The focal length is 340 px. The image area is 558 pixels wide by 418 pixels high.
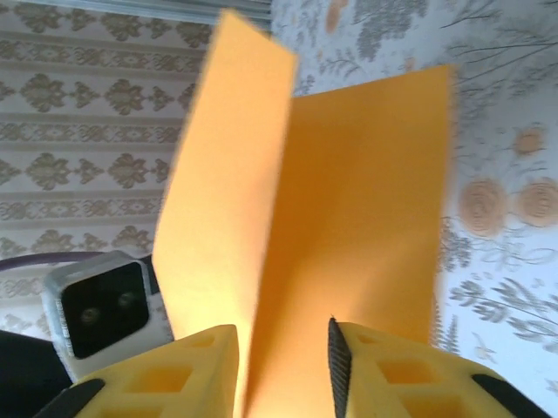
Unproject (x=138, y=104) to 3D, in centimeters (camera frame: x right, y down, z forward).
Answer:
(-28.0, -20.5, 66.2)

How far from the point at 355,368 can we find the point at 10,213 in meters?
0.741

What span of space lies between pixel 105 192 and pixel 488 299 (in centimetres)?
64.8

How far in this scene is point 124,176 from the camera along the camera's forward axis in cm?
66.2

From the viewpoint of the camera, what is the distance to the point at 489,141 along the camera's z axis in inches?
9.03

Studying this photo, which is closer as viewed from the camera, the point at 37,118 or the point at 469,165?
the point at 469,165

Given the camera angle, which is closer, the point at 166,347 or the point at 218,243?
the point at 166,347

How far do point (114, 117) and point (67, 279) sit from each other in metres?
0.576

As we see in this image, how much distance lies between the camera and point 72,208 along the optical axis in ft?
2.094

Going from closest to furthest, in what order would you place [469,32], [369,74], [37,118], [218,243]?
[218,243] < [469,32] < [369,74] < [37,118]

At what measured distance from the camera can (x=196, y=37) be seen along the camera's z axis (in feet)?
2.247

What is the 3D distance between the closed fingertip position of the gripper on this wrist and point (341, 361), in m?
0.018

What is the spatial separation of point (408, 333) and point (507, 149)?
0.163 meters

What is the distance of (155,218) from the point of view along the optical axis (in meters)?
0.684

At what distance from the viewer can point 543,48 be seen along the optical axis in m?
0.194

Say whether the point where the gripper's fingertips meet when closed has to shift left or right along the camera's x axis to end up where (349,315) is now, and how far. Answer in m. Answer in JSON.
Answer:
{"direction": "right", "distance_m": 0.024}

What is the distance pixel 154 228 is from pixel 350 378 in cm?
66.8

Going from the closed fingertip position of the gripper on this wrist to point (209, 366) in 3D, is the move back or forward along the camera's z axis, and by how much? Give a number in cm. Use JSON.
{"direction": "back", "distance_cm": 2.5}

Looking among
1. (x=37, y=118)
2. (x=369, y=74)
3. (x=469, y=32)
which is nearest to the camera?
(x=469, y=32)

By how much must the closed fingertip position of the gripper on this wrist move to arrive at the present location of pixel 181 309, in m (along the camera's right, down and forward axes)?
(-0.042, 0.005, 0.045)

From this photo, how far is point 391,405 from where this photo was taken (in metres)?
0.055

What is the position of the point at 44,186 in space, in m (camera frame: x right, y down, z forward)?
(-0.438, -0.041, 0.623)

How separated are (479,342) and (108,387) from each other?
261 millimetres

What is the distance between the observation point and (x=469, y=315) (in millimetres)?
252

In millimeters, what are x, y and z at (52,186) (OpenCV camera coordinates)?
(-426, -41, 627)

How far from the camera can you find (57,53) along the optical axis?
0.616 metres

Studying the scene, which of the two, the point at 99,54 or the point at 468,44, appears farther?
the point at 99,54
